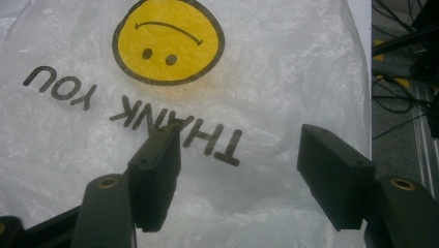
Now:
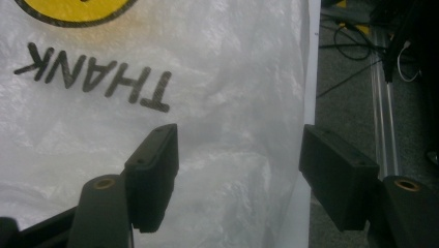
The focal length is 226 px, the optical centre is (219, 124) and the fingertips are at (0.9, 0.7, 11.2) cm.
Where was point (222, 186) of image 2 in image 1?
[289, 244]
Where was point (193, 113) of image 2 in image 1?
[259, 169]
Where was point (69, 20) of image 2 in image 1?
[156, 79]
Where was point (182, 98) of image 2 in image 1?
[251, 155]
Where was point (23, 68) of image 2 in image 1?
[116, 116]
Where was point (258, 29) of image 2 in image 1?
[322, 100]
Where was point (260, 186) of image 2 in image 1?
[324, 247]
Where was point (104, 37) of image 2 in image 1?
[183, 95]
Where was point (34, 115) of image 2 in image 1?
[121, 156]
